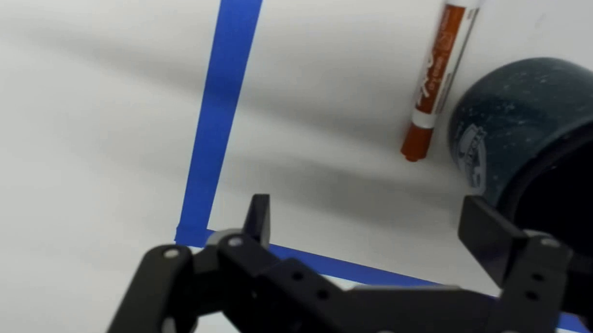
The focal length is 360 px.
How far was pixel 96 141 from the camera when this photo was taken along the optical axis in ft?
0.848

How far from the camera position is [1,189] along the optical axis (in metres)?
0.283

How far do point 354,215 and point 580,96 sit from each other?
0.560 ft

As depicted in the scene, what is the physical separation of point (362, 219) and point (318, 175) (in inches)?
2.36

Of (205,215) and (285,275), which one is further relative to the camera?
(205,215)

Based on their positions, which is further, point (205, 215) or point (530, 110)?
point (205, 215)

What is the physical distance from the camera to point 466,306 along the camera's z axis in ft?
0.293

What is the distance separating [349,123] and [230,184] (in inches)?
4.06

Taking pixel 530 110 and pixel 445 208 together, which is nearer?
pixel 530 110

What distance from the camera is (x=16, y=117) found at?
248 mm

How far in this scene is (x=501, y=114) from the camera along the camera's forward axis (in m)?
0.193

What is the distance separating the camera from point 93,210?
29.4cm

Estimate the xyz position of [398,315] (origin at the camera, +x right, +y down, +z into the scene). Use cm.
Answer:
(2.4, 3.6, 8.5)

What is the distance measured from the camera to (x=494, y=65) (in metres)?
0.224

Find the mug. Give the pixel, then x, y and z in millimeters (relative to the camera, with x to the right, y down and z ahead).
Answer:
(527,108), at (117, -29, 181)

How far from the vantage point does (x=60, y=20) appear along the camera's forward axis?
8.37 inches

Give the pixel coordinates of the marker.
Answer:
[439, 74]

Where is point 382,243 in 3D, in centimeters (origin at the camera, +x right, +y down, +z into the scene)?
(7.6, 6.9, 31.5)

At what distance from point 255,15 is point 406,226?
205 mm
